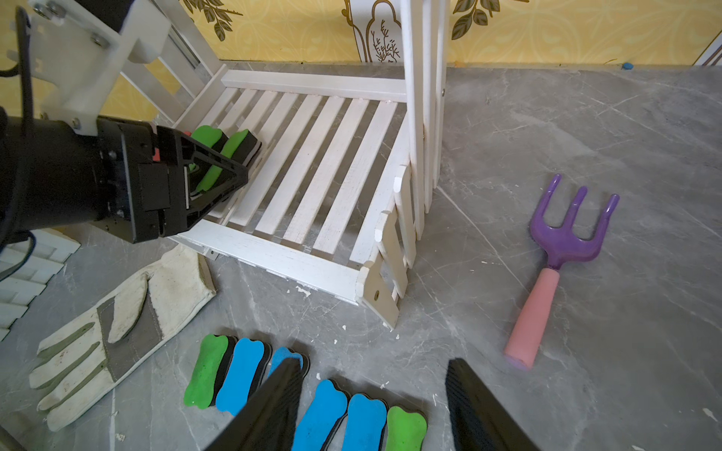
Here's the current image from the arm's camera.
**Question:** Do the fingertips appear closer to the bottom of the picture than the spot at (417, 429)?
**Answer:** No.

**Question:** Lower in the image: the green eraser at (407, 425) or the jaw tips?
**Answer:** The green eraser at (407, 425) is lower in the image.

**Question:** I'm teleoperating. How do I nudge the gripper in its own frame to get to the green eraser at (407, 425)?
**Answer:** It's 1.4 inches to the right, 6.8 inches down and 2.9 inches forward.

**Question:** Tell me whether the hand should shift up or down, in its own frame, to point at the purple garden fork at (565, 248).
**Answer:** You'd move down.

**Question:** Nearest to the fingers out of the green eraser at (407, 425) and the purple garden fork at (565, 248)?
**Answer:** Closer one's the green eraser.

